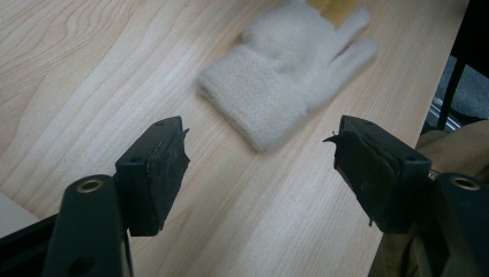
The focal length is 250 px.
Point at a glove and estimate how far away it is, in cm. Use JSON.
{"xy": [283, 73], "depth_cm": 19.1}
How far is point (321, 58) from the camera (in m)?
0.21
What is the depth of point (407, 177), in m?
0.07
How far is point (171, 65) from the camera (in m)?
0.19
